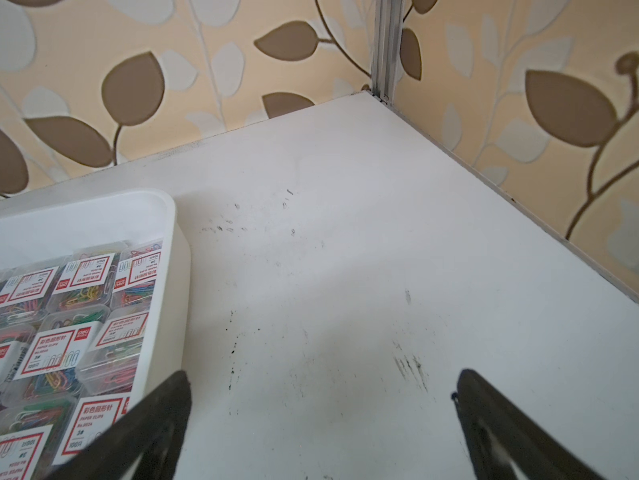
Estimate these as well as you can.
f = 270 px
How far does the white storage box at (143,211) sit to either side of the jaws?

19.3 centimeters left

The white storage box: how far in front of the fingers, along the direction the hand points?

approximately 20.4 centimeters

